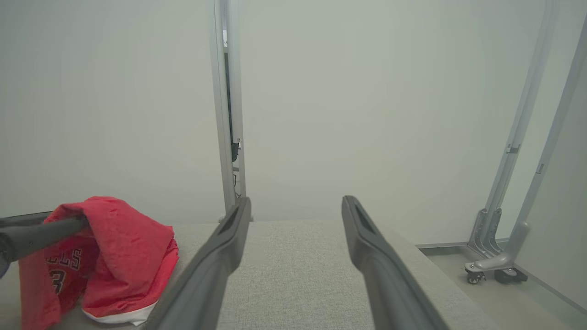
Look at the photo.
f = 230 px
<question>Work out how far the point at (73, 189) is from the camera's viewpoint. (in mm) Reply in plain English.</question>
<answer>It's about 669 mm away.</answer>
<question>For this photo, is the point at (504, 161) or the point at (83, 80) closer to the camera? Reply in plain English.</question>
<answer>That would be the point at (83, 80).</answer>
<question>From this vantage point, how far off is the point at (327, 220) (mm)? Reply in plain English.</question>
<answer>Its depth is about 506 mm.</answer>
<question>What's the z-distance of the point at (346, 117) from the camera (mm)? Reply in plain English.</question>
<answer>The camera is 701 mm from the point at (346, 117).</answer>
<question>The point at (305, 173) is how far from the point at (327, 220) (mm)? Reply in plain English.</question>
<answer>I get 277 mm.</answer>
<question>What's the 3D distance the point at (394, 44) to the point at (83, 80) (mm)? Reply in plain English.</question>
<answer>About 859 mm apart.</answer>
